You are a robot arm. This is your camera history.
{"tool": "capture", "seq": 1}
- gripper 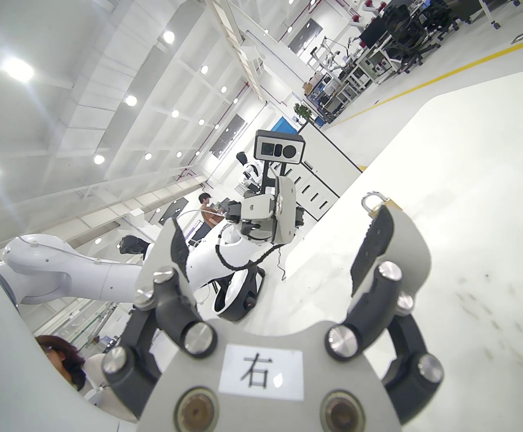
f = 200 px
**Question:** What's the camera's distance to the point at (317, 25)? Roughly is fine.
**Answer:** about 4.9 m

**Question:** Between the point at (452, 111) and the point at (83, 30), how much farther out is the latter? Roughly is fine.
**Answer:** about 1.7 m

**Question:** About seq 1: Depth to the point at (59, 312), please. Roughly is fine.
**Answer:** about 3.7 m

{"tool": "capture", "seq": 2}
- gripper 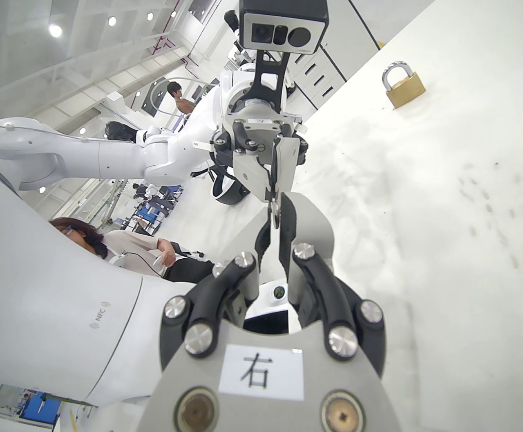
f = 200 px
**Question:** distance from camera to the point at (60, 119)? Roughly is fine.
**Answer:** about 3.3 m

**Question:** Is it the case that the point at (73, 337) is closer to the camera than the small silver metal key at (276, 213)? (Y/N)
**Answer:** N

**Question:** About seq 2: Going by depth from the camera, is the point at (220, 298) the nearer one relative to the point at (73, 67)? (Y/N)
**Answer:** Y

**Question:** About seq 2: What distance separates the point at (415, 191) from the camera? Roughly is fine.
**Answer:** about 0.2 m

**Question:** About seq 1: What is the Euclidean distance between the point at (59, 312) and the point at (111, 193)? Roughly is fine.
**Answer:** about 2.8 m

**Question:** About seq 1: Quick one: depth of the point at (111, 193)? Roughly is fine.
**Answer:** about 4.3 m

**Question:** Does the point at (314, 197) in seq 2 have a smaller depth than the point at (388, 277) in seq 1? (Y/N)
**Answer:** N

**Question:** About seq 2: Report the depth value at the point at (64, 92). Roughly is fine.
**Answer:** about 3.4 m

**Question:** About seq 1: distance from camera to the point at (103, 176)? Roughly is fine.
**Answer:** about 3.9 m

